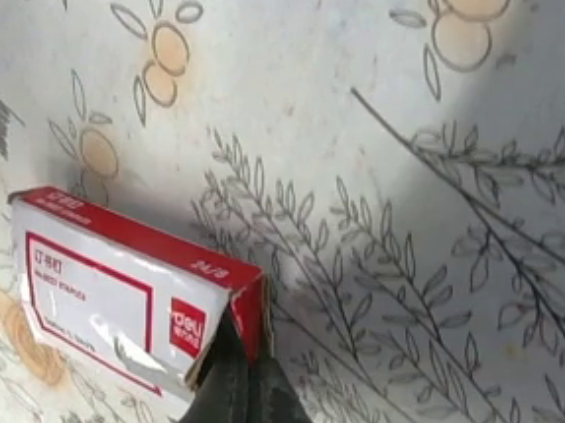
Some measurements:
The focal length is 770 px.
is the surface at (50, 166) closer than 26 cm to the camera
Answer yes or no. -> Yes
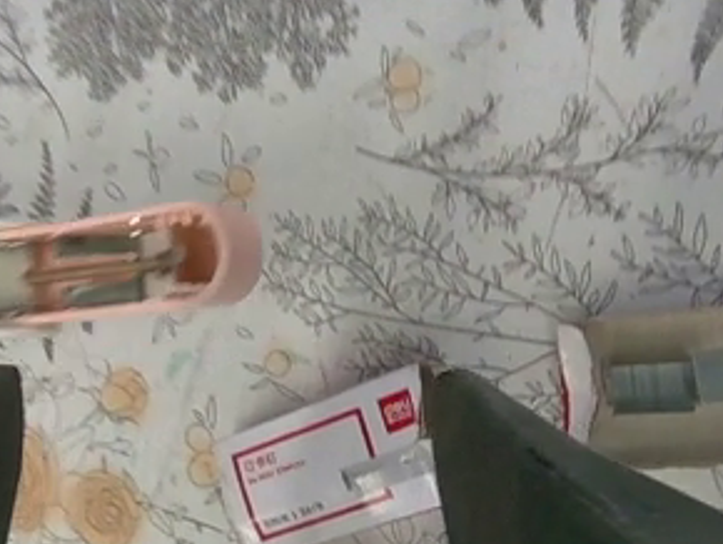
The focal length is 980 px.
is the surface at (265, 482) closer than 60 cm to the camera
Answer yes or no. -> Yes
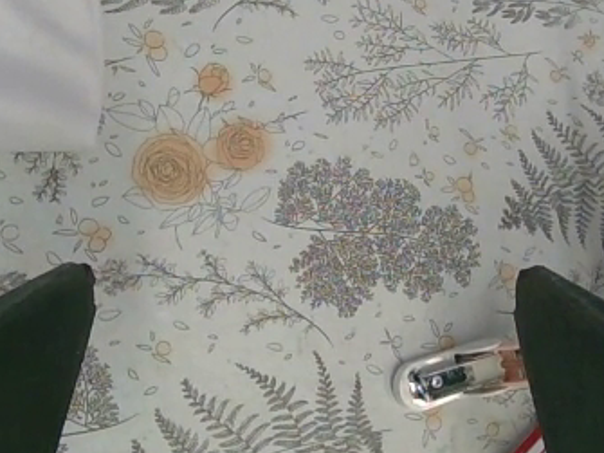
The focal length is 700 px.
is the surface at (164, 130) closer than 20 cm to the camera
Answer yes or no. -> No
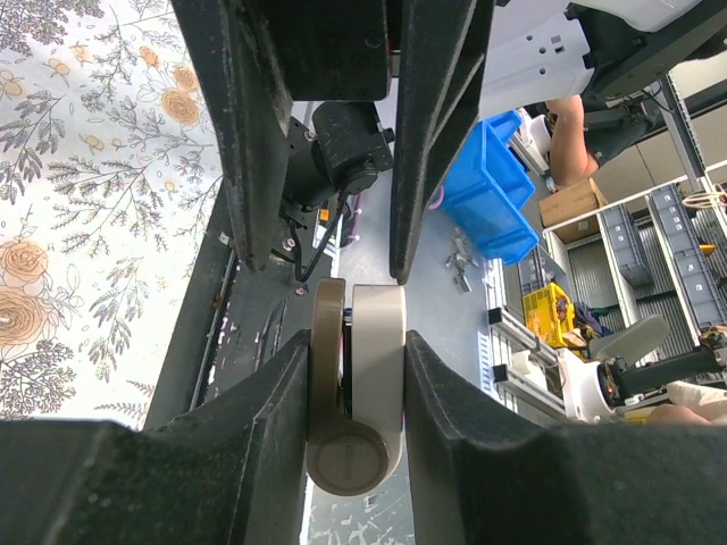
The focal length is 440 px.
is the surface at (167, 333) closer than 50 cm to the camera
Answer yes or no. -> Yes
